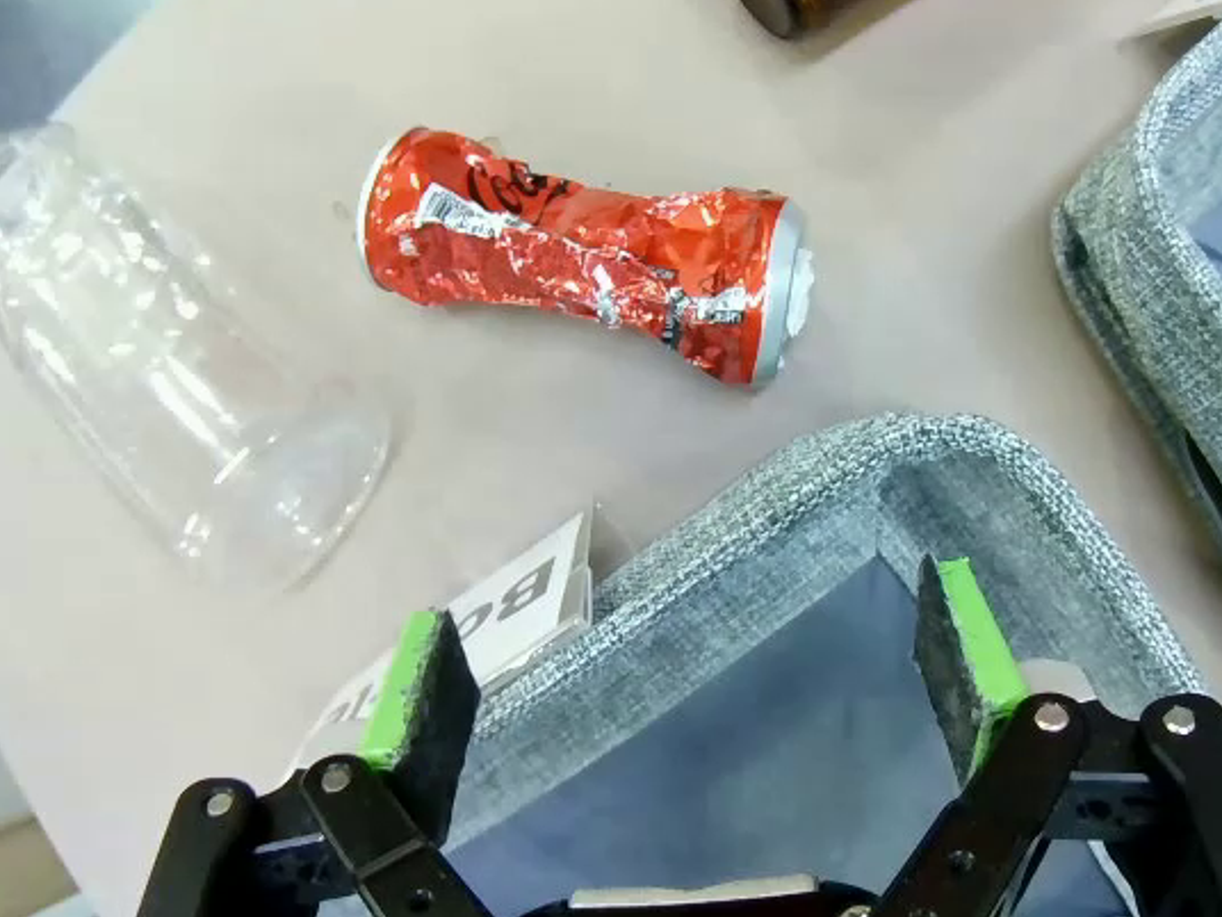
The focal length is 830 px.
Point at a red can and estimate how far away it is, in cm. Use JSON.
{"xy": [705, 272], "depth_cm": 20.5}
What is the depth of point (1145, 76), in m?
0.235
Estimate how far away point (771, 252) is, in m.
0.201
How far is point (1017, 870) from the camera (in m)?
0.067
